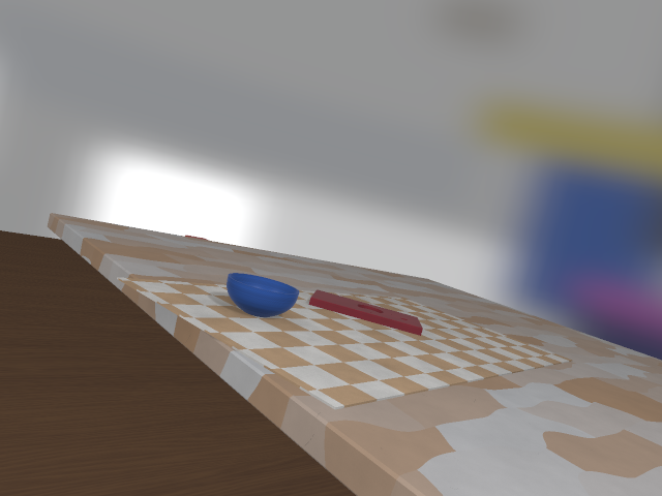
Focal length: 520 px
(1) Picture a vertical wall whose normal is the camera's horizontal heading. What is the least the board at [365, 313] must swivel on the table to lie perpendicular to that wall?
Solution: 87 deg
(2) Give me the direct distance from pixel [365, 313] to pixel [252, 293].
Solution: 21.5 centimeters
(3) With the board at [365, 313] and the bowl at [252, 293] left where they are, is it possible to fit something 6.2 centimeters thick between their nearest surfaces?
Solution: Yep
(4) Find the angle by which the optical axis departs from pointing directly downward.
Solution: 86 deg
